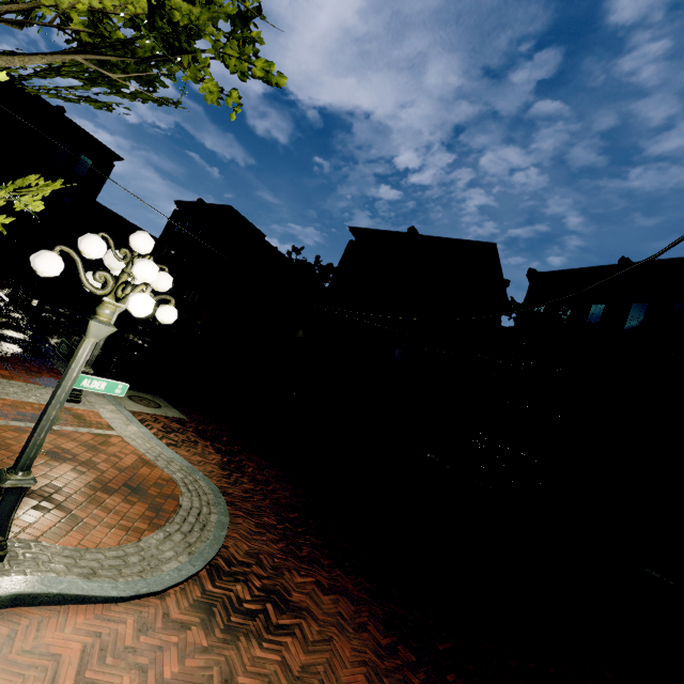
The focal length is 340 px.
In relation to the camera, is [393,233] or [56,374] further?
[393,233]

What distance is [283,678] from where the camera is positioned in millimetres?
3781

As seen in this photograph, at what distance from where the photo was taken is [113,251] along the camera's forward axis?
11.9ft

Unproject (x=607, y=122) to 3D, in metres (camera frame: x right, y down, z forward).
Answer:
(56.88, -47.04, 73.25)

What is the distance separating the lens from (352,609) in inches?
216

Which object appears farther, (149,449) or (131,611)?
(149,449)

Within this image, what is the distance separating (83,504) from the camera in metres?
5.00

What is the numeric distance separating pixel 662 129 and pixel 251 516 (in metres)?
100.0

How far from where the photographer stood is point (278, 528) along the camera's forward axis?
7035 millimetres

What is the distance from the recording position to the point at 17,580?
11.0ft

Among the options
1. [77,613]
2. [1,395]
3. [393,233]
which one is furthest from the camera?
[393,233]

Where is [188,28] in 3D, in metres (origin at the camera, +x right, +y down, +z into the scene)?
(-1.68, -3.44, 3.75)

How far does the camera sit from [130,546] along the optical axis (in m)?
4.64

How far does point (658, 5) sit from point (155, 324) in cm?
10521

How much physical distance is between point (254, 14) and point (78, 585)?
6.35 metres

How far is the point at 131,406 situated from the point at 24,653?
8.18 meters

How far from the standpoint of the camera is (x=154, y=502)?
5.93 metres

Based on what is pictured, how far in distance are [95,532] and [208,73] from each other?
608 centimetres

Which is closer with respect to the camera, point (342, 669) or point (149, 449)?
point (342, 669)

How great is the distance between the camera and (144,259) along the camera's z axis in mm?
3529

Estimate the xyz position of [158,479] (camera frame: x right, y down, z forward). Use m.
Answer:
(-3.62, 2.72, 6.76)

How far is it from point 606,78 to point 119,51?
104004mm

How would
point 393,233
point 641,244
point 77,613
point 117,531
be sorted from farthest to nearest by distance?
point 641,244, point 393,233, point 117,531, point 77,613
